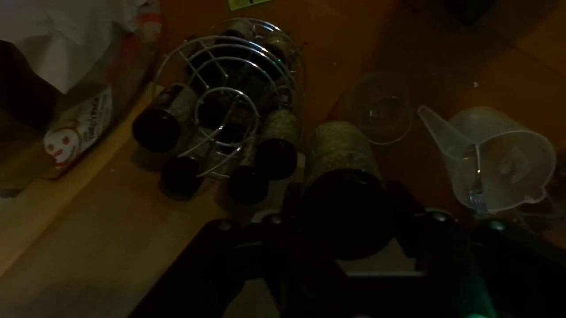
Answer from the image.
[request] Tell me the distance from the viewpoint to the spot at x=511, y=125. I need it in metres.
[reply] 0.429 m
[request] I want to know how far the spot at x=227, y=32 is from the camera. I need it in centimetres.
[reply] 39.0 cm
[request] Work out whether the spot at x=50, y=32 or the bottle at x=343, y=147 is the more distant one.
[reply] the spot at x=50, y=32
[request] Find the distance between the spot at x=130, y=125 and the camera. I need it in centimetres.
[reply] 44.2 cm
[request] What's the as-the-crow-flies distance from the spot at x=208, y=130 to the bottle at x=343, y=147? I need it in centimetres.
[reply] 23.8 cm
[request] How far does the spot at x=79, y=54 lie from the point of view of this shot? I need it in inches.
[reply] 11.1 in
